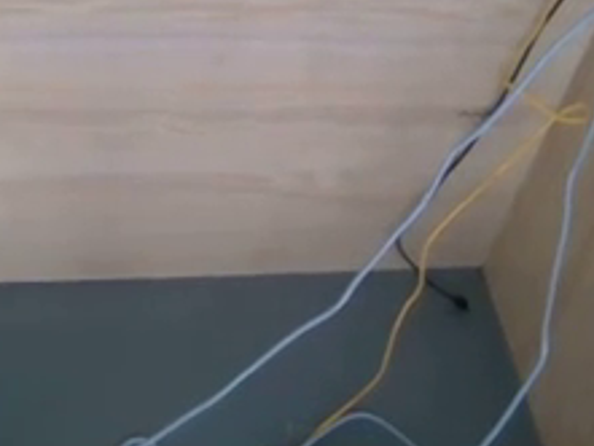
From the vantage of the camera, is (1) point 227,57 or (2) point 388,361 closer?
(1) point 227,57

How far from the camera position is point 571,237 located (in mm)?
1092

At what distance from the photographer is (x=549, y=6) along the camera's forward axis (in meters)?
0.980

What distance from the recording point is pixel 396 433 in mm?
1163

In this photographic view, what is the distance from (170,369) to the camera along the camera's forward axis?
1.155 meters

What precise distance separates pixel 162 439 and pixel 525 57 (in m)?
0.620

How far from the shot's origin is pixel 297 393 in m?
1.168

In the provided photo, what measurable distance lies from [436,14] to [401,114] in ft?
0.470

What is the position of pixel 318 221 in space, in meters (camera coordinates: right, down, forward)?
(0.027, 0.000, 1.194)

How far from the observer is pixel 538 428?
3.935 feet

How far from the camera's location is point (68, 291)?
3.896 ft

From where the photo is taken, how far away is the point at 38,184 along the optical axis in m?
1.041

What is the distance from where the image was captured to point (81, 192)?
3.504ft

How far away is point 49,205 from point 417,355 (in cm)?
52.1

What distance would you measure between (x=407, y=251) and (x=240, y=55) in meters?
0.439

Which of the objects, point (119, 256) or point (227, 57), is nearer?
point (227, 57)

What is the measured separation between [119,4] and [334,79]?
0.860 ft

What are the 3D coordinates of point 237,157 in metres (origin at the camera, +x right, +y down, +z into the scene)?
(-0.071, -0.077, 1.074)

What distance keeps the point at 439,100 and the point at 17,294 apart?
1.956ft

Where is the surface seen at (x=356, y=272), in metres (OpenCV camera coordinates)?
(0.081, 0.071, 1.282)
